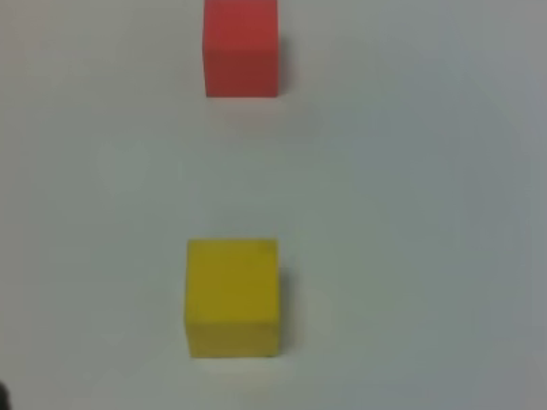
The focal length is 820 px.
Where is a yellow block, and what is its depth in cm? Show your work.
Pixel: (234, 296)
Edge pixels: (233, 239), (233, 357)
Size in pixels = 357 - 239 = 118 px
Real size ~ 5.3 cm
Depth = focal length * real size / size in pixels = 820 * 5.3 / 118 = 36.8 cm
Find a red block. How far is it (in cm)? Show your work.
Pixel: (240, 42)
Edge pixels: (202, 46), (280, 46)
Size in pixels = 280 - 202 = 78 px
Real size ~ 4.0 cm
Depth = focal length * real size / size in pixels = 820 * 4.0 / 78 = 42.1 cm
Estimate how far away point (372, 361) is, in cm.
37.4
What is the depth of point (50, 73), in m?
0.472
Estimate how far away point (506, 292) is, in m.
0.396
